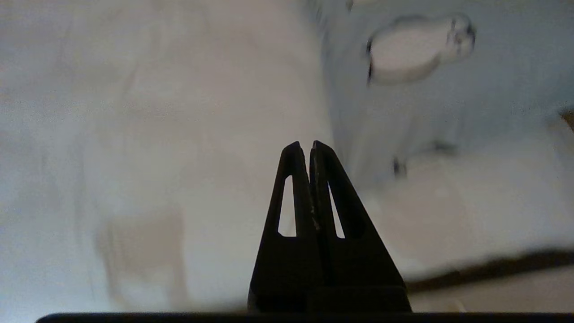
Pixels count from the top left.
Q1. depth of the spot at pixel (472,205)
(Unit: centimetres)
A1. 38.0

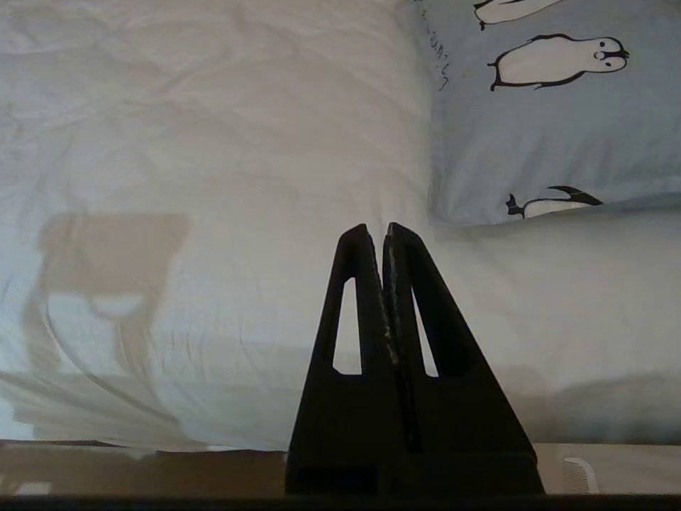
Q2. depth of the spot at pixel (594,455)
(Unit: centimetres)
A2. 37.8

